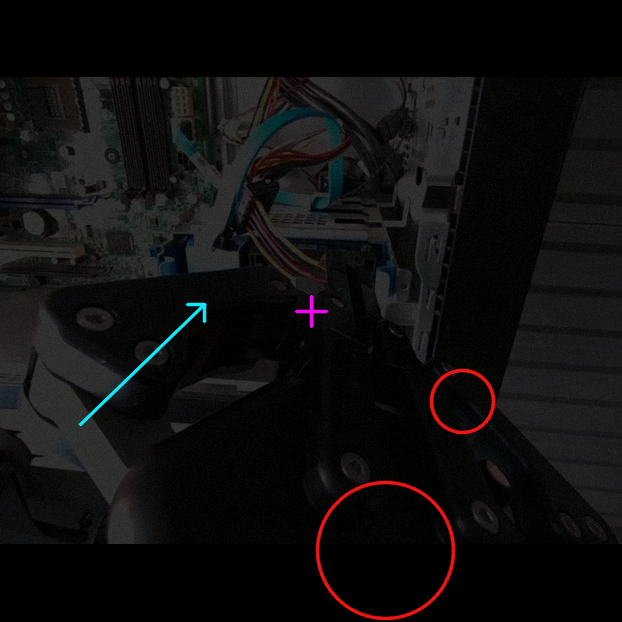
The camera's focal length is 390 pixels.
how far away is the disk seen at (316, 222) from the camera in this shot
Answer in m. Approx. 0.209 meters.
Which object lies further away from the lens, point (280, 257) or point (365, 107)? Point (365, 107).
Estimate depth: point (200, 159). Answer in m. Approx. 0.259 meters.
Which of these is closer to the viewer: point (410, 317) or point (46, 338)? Point (46, 338).
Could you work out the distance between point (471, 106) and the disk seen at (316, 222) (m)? Approx. 0.093 meters.
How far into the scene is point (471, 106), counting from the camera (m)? Approx. 0.140 meters.
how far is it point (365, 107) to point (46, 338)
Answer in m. Approx. 0.280 meters.
